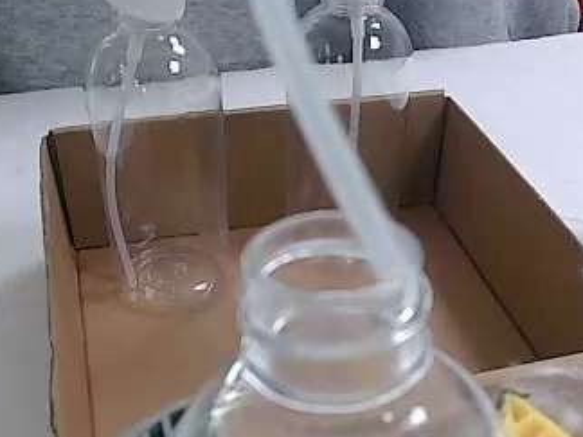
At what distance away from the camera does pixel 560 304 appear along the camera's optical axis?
0.257 m

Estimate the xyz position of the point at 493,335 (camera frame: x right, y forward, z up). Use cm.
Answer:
(7.2, 28.4, -4.1)

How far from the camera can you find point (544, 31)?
0.531 metres

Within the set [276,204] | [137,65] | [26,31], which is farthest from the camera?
[26,31]

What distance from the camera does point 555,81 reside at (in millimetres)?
459

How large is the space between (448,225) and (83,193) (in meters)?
0.144

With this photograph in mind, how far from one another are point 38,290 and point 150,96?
0.102 m

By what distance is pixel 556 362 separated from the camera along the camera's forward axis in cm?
20.3

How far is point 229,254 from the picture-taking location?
31.8 centimetres

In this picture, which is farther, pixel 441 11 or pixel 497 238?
pixel 441 11

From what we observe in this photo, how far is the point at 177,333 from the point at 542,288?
126 mm

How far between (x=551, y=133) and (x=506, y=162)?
14.0 cm

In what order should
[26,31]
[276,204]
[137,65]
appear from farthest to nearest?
[26,31] > [276,204] > [137,65]

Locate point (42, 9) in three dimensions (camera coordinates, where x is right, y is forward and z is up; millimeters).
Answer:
(-124, 420, 103)

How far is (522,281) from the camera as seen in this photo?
0.914 feet

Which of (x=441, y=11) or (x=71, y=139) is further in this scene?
(x=441, y=11)

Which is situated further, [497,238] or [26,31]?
[26,31]

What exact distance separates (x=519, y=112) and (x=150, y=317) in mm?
235

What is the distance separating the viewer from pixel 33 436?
0.815 ft

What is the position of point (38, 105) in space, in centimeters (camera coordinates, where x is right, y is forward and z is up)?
(-13.0, 42.9, 5.8)

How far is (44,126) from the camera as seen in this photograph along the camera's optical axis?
16.14 inches

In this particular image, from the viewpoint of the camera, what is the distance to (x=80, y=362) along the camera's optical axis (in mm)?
251

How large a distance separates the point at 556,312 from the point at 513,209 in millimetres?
41
